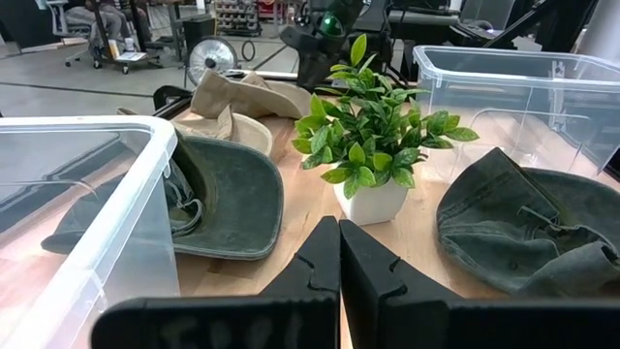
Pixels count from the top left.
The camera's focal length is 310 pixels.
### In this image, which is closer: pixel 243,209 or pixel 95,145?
Pixel 95,145

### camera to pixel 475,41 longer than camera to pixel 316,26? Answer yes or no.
Yes

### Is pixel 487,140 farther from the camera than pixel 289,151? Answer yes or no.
No

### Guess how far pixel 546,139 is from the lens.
0.390 metres

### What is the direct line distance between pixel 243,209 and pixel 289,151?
0.178 metres

